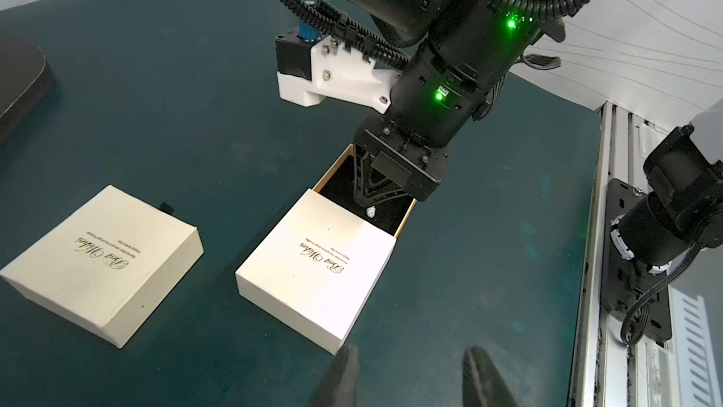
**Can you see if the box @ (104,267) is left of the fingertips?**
Yes

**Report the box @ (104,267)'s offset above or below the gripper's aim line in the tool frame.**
Down 3.0 inches

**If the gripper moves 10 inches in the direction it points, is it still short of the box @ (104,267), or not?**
No

